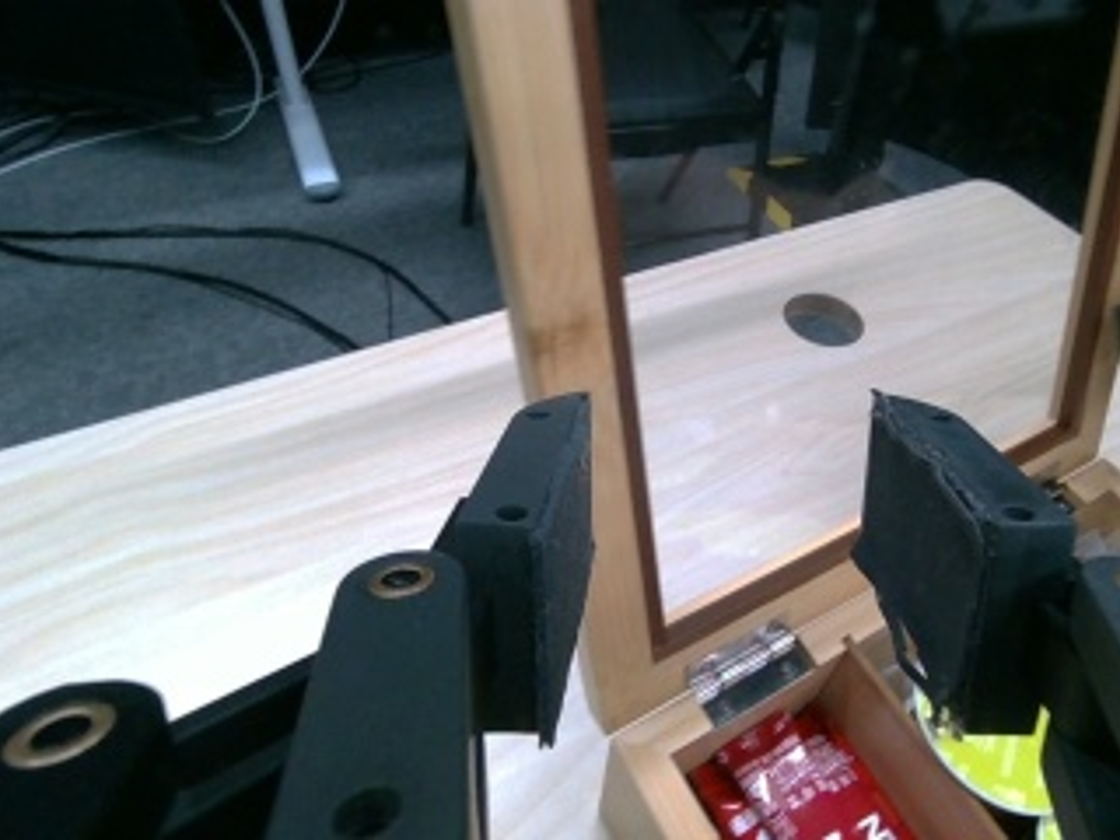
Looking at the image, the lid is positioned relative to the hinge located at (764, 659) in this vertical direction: up.
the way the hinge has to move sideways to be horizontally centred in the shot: left.
